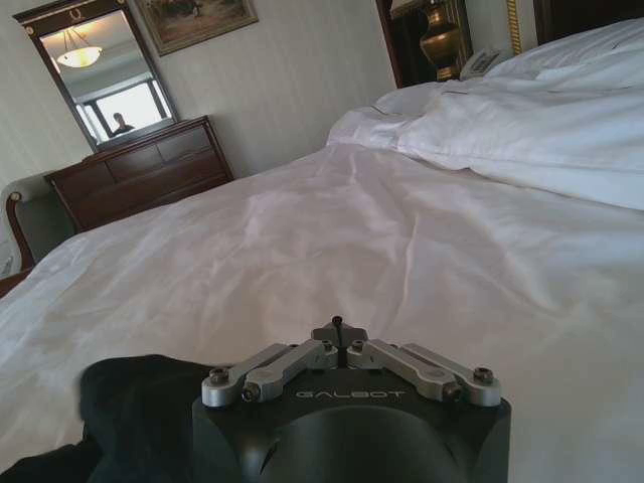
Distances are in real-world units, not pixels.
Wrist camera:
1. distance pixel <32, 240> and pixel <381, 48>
292 cm
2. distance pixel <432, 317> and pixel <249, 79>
311 cm
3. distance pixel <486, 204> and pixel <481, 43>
199 cm
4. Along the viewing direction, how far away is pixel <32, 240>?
252 cm
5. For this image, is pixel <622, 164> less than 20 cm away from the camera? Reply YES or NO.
NO
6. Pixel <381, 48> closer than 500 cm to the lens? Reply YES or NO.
YES
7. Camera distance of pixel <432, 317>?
37 cm
